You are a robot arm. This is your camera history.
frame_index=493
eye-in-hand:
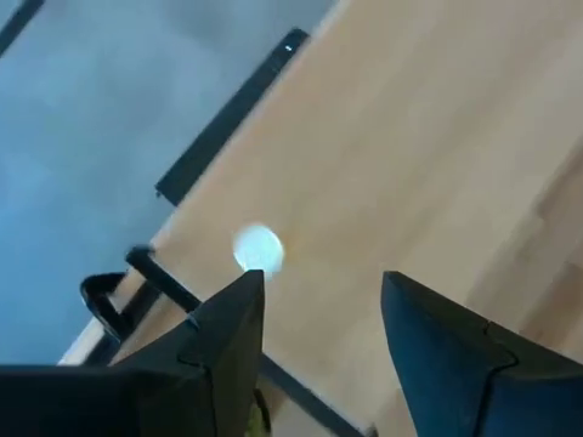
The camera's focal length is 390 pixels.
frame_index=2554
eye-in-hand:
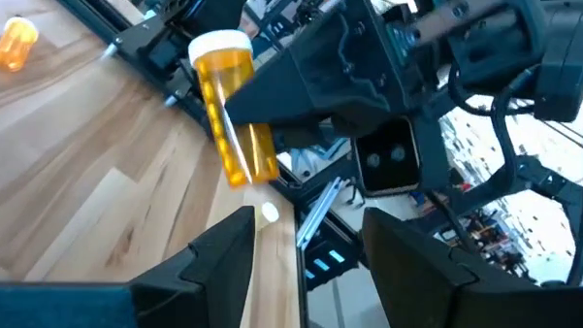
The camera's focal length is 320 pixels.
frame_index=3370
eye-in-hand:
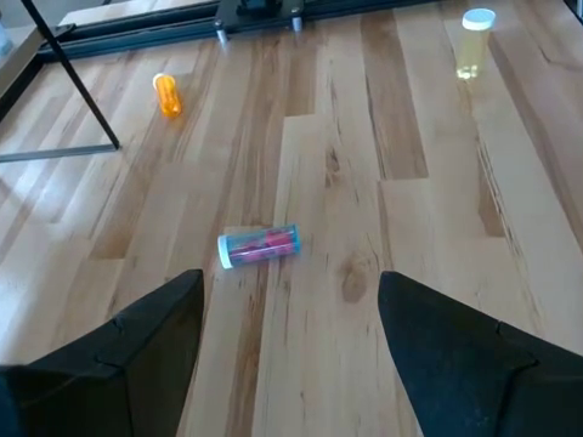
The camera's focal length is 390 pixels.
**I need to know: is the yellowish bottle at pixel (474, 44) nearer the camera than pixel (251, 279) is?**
no

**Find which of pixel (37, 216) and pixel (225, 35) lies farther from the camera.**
pixel (225, 35)

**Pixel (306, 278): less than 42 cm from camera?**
yes

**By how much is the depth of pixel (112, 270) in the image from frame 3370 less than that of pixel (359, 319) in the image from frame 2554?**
210.4 cm

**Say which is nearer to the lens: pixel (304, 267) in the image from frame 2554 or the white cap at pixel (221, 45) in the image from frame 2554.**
the white cap at pixel (221, 45) in the image from frame 2554

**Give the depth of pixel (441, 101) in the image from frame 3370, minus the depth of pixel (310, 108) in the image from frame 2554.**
26.1 cm

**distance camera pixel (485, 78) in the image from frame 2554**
15.0 cm

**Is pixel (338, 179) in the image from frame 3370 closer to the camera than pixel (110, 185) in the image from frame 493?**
yes

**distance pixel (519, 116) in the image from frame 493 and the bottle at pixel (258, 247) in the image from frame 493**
20.5 cm

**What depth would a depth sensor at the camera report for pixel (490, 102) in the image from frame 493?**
27.6 cm

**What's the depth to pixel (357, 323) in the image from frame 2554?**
236.4 cm

